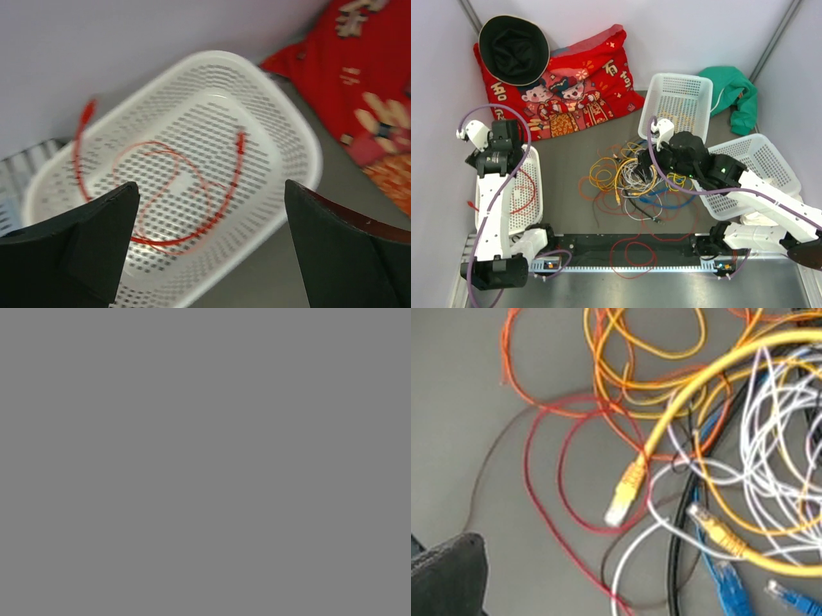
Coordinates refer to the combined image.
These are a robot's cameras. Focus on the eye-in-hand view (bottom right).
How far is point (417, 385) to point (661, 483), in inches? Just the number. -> 8.0
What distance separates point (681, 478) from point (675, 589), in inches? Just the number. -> 2.8
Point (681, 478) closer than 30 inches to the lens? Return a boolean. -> True
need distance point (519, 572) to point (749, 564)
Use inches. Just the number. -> 6.2
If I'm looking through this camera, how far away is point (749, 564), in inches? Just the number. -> 15.3
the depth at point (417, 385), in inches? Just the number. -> 19.1
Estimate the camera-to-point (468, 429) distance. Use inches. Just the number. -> 18.4
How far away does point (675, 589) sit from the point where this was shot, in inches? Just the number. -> 15.6
